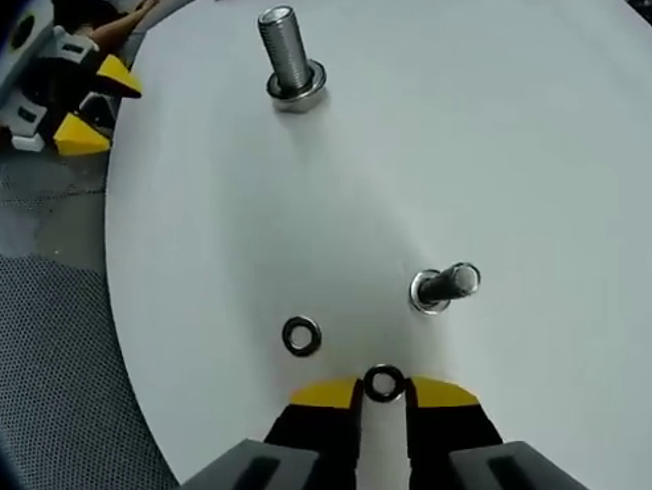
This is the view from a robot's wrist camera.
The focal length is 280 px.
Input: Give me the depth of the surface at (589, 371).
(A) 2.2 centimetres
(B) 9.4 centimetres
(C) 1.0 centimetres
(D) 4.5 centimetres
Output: (B)
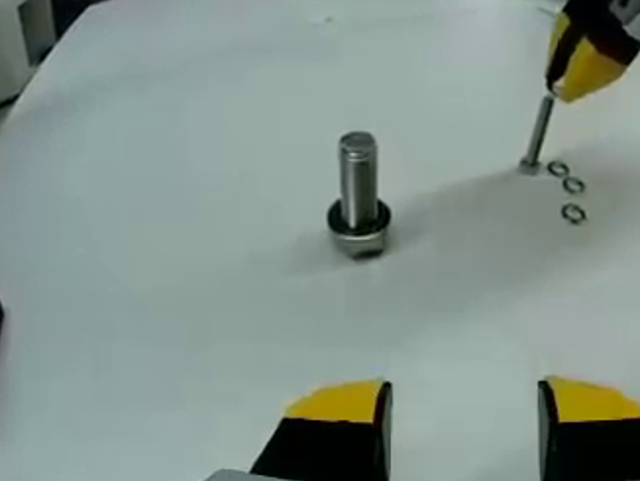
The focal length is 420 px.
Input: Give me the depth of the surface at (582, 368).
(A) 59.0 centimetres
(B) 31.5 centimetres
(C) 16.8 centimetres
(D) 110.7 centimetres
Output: (C)
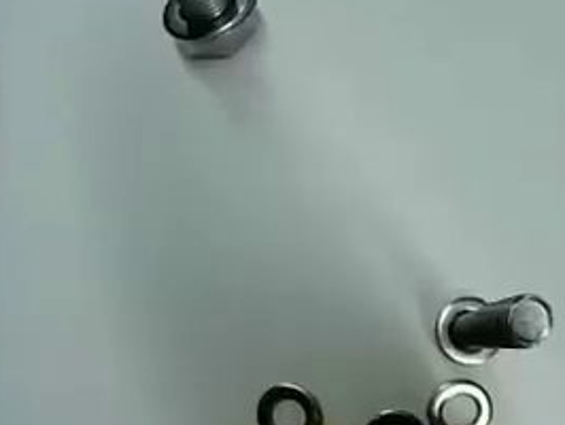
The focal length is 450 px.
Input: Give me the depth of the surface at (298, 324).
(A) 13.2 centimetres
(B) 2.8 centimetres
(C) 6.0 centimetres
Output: (A)
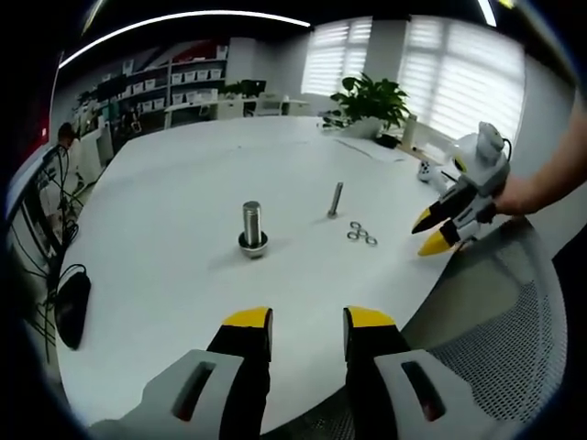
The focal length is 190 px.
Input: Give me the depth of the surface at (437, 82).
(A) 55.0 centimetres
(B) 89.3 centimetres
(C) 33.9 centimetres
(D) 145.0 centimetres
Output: (D)
